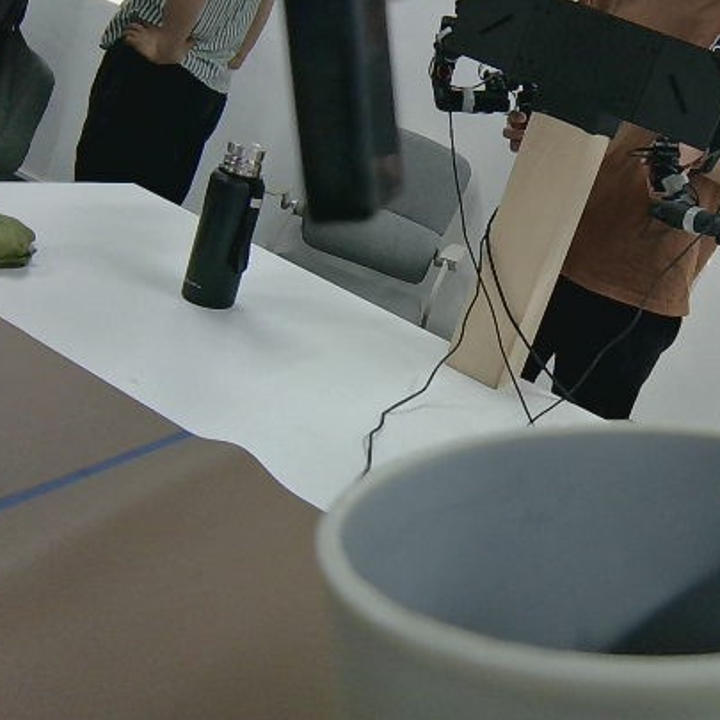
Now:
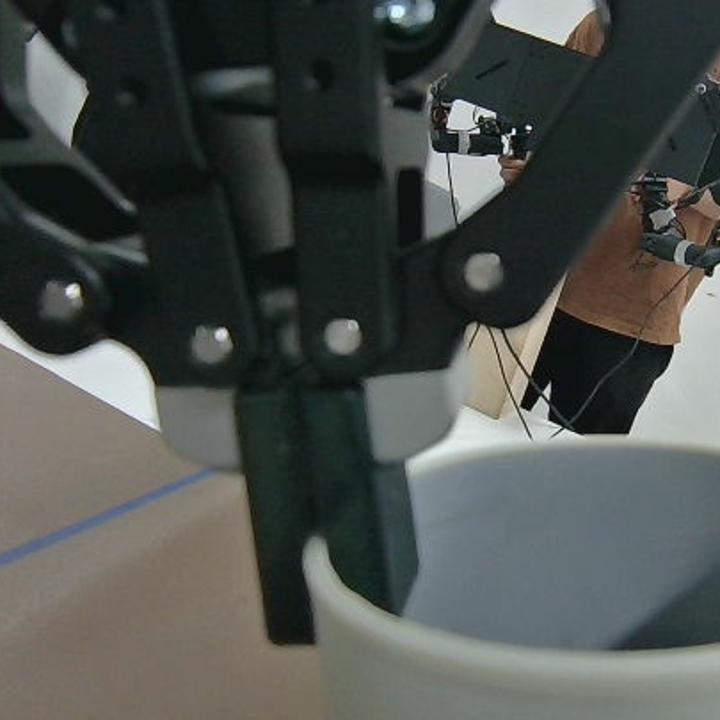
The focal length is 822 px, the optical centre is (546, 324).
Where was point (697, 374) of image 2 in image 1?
[706, 348]
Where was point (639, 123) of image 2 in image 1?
moved
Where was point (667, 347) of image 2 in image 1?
[674, 319]
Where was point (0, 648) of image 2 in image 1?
out of view
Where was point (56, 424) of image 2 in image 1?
[15, 387]
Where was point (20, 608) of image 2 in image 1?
out of view
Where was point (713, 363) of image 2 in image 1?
out of view
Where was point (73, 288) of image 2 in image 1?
out of view
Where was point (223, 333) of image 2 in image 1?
out of view
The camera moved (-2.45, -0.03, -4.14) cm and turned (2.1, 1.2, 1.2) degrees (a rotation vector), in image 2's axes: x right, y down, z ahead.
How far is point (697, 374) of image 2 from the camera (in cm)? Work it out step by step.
In image 1: (706, 348)
Lens distortion: small
Corrected for the turn = (706, 348) rotated by (-2.1, -1.2, -1.2) degrees = (689, 375)
Shift in x = 689 - 697 = -8 px, too small to triangulate
Depth ≈ 246.5 cm
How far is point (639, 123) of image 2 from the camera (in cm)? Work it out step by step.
In image 1: it moved, so can't triangulate
Depth ≈ 8.7 cm
